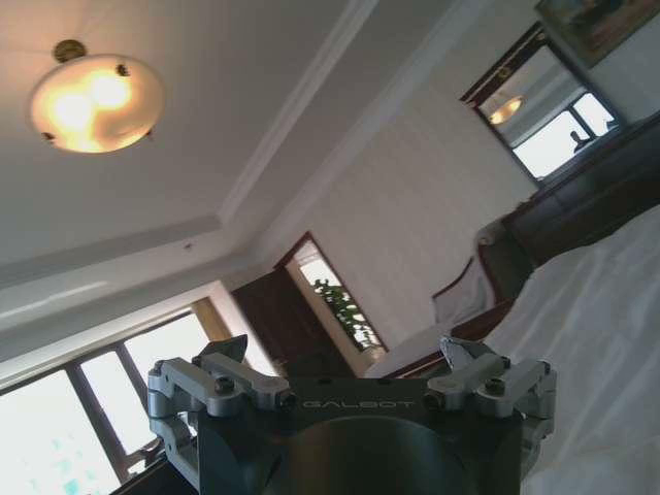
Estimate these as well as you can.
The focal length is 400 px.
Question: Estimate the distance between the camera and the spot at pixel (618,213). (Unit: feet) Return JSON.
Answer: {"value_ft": 8.3}

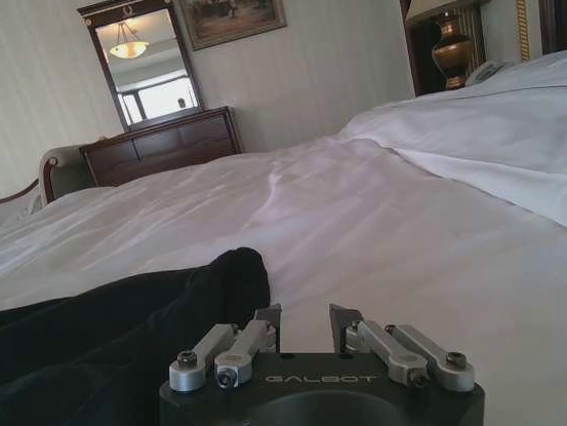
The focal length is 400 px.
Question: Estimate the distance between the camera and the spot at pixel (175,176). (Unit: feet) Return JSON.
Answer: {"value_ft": 4.5}

